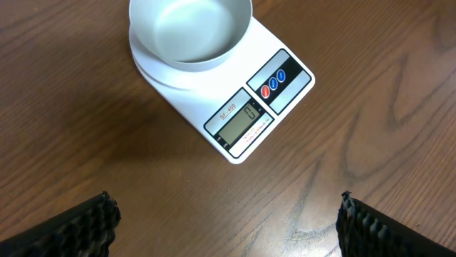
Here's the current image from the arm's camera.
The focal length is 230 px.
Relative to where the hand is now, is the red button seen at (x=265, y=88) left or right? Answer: From what I can see, right.
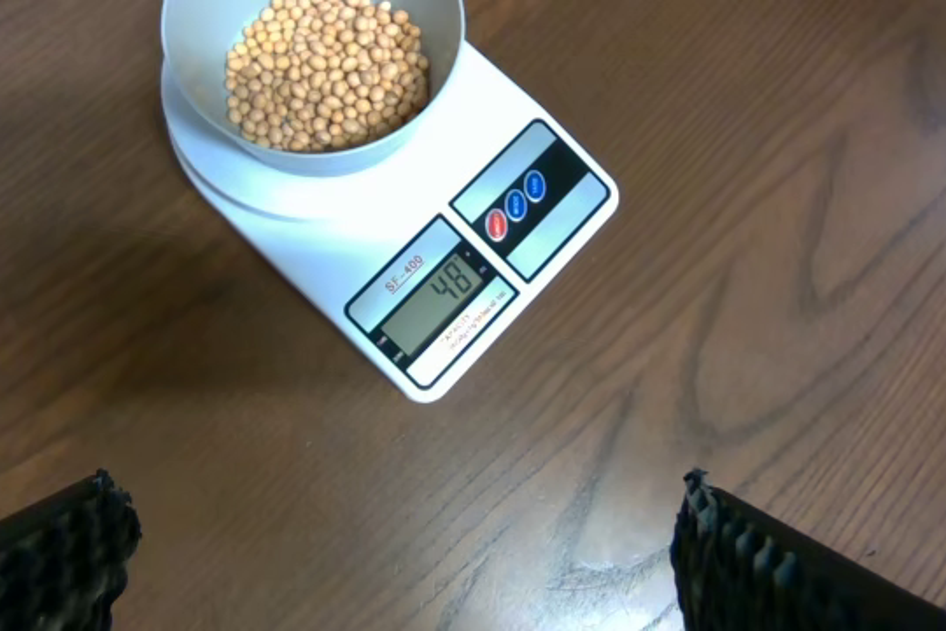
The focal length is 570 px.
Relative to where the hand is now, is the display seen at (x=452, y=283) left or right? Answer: From what I can see, right.
